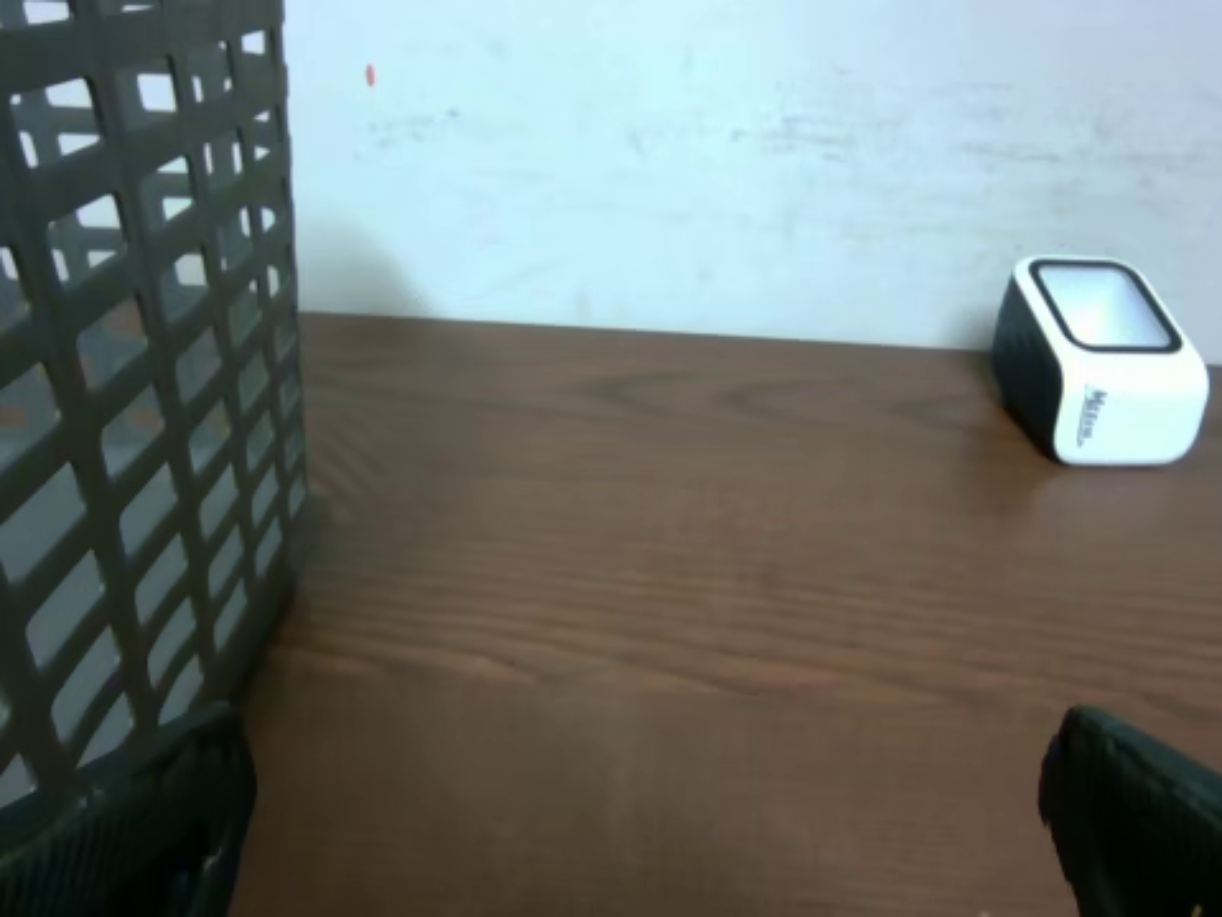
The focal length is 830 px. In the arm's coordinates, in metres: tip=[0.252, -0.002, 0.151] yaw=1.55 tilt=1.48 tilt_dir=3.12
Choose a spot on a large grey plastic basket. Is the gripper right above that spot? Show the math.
Large grey plastic basket: at (52, 383)
Where the gripper would land: below the image
Gap right in the image ≈ -0.121 m
Gap up in the image ≈ 0.089 m
Image right, in the arm's axes = (cos(yaw), sin(yaw)) = (cos(1.55), sin(1.55)) = (0.021, 1.000)
Image up, in the arm's axes = (-sin(yaw), cos(yaw)) = (-1.000, 0.021)
Move = gap right · image right + gap up · image up = -0.121 · (0.021, 1.000) + 0.089 · (-1.000, 0.021) = (-0.092, -0.119) m
Goal = tip + move = (0.252, -0.002) + (-0.092, -0.119) = (0.160, -0.121) m
Length of the move = √((-0.092)² + (-0.119)²) = 0.150 m
Lined up (within 0.02 m)? 0.150 ≥ 0.02, so no
